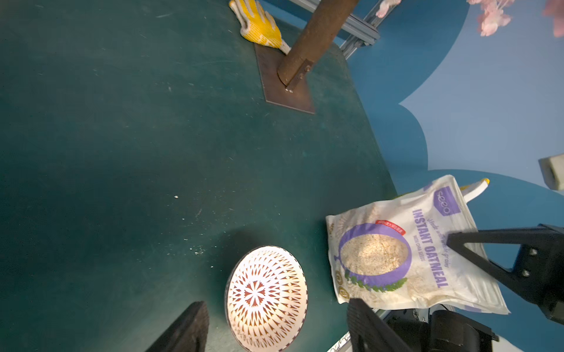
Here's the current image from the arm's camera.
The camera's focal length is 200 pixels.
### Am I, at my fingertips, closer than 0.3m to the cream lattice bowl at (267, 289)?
yes

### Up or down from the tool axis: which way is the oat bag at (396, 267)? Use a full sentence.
For pointing at the oat bag at (396, 267), the required vertical shift in the gripper's own frame is down.

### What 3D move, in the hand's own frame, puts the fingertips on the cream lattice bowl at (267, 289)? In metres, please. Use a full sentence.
Measured from the fingertips in the end effector's frame, the cream lattice bowl at (267, 289) lies 0.015m left, 0.157m down and 0.130m forward.

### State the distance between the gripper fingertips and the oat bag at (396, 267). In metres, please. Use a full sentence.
From the end effector fingertips to the oat bag at (396, 267) it is 0.242m.

